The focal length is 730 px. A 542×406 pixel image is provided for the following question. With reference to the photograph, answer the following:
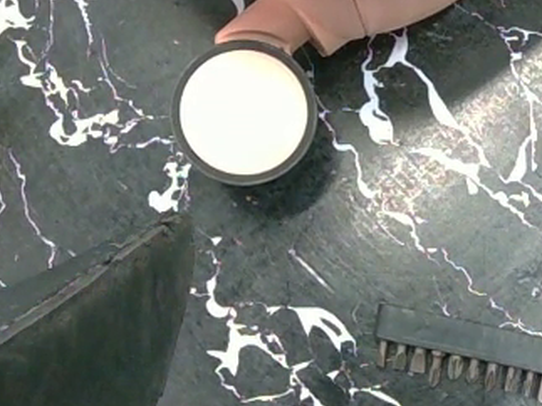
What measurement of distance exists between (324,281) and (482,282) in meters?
0.07

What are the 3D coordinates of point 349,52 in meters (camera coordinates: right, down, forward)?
(0.036, -0.067, 0.321)

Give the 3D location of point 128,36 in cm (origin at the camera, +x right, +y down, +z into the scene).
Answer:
(-6.3, -7.7, 34.7)

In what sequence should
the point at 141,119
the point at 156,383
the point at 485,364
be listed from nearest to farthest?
1. the point at 156,383
2. the point at 485,364
3. the point at 141,119

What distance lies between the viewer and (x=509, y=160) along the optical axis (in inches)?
11.75

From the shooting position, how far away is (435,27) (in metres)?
0.31

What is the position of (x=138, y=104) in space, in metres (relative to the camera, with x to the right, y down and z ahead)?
(-0.057, -0.045, 0.341)

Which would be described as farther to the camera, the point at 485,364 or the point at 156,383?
the point at 485,364

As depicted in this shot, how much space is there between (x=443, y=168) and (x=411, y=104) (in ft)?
0.10

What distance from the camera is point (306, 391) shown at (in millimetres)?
304

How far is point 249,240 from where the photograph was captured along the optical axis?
0.32 meters

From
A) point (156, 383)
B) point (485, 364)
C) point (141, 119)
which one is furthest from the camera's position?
point (141, 119)

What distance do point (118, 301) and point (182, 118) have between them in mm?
160

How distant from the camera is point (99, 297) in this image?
116 mm

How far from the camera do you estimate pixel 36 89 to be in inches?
13.90

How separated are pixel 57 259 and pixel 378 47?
0.17m

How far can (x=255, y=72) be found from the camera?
0.892 ft

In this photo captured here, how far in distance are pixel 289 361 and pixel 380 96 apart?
119 millimetres

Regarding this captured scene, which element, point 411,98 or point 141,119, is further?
point 141,119

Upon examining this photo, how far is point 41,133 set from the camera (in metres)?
0.35

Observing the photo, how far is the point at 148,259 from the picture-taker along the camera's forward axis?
134mm

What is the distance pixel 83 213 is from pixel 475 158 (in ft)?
0.56
